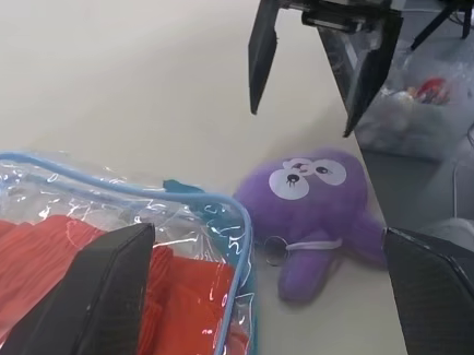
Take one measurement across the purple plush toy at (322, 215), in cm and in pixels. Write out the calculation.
Real size ≈ 7.8 cm
Edge pixels: (261, 243), (367, 195)
Size in pixels = √((367 − 261)² + (243 − 195)²) = 116 px
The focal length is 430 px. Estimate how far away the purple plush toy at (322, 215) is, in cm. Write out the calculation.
Distance = focal length × real size / size in pixels = 430 × 7.8 / 116 = 28.9 cm
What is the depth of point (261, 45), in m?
0.27
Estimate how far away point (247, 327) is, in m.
0.24
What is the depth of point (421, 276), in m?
0.08
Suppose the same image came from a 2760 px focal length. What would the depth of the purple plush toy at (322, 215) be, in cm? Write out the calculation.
Distance = focal length × real size / size in pixels = 2760 × 7.8 / 116 = 185.6 cm
